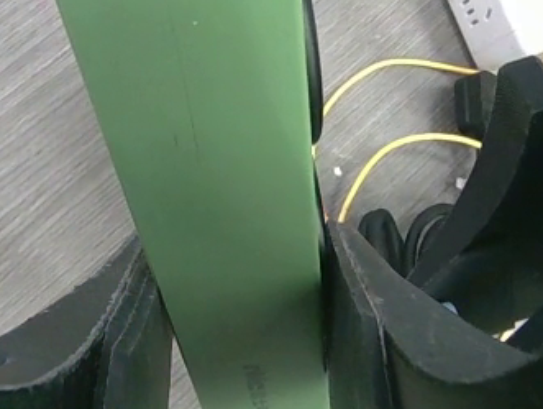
> If I drew a straight line from pixel <228, 38> to pixel <264, 271>, how long would it be? Report lengths in cm.
about 4.7 cm
> Find the distance between pixel <263, 183> and the camera. Report lengths in cm.
about 9.5 cm
> how far away is pixel <228, 38> from the camera in this shot
Report lengths in cm.
about 7.7 cm
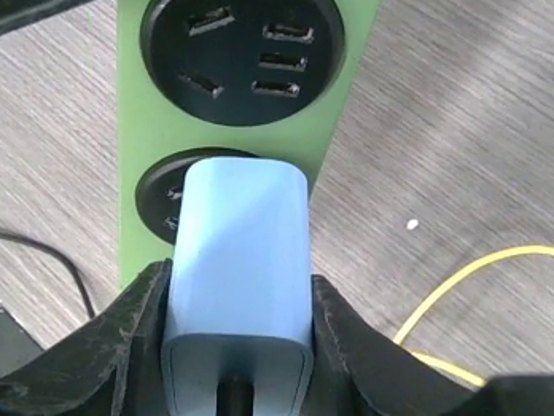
> If I drew a straight line from pixel <553, 337> to pixel <147, 402>, how long would it be? Report lengths in cm.
about 22.2 cm
> Find the distance between pixel <94, 297> and the camera. Report lengths in cm.
about 34.5 cm
> how far away is pixel <147, 402> from the camera in this shot
Report lengths in cm.
about 10.1 cm
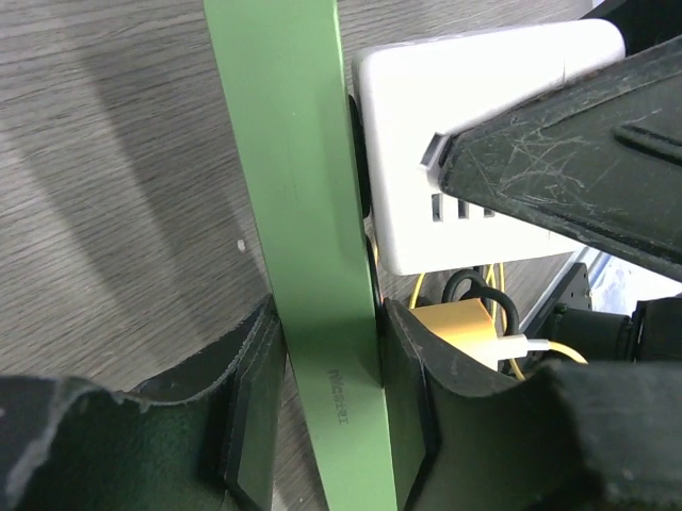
> If I drew a straight line from pixel <28, 29> to pixel <398, 147>, how long would it be? Report lengths in cm.
about 12.7 cm
> Find the distance between pixel <610, 265> and the camera. Report lengths in cm.
about 54.1 cm
> how far away is pixel <562, 168> from the camera in this shot
Report lengths in cm.
about 8.9 cm
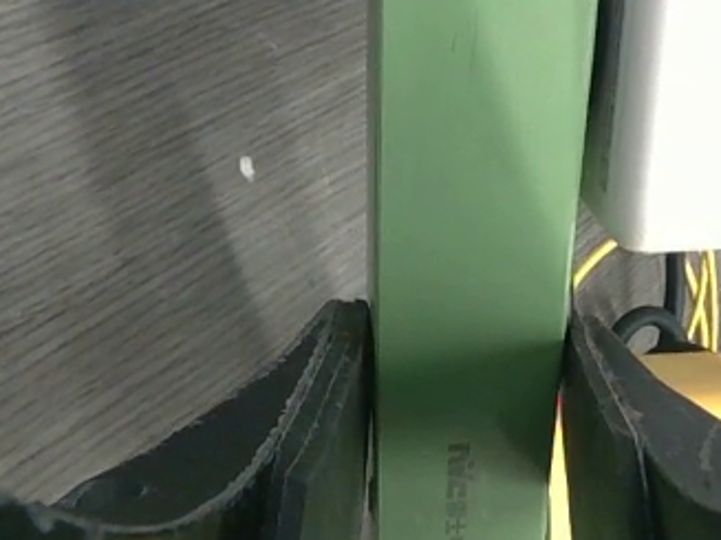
> If I drew a straight line from pixel <184, 146> to pixel <470, 117>, how long would it be? Report lengths in cm.
about 9.5 cm
> Find the distance between pixel <184, 146> and the camera. Report lengths in cm.
about 19.2 cm
> how far away is pixel <543, 18> from the camera in this shot
Report lengths in cm.
about 10.6 cm
